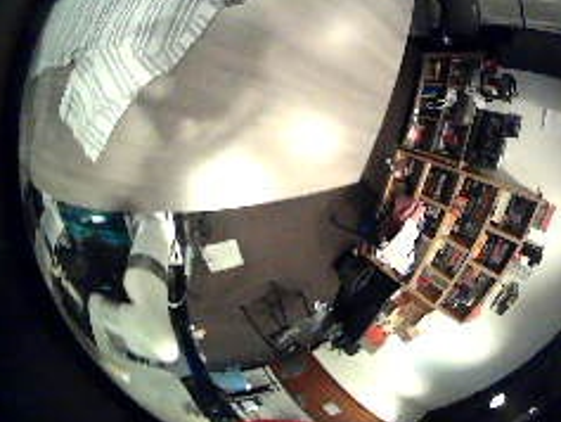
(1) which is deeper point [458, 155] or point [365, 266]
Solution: point [365, 266]
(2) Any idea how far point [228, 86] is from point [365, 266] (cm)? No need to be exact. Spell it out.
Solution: two hundred fourteen centimetres
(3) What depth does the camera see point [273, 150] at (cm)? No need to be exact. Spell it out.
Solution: thirty-six centimetres
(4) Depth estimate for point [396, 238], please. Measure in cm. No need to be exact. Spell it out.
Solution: one hundred thirteen centimetres
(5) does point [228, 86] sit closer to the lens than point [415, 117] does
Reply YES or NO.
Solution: YES
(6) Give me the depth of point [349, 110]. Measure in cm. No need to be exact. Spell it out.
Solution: thirty-six centimetres
